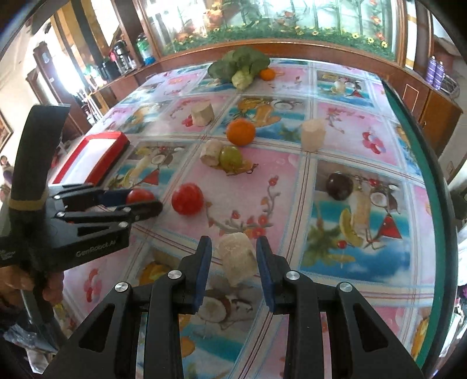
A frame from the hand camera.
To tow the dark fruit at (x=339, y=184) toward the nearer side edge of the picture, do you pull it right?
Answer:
Yes
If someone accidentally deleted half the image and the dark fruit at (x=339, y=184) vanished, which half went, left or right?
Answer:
Right
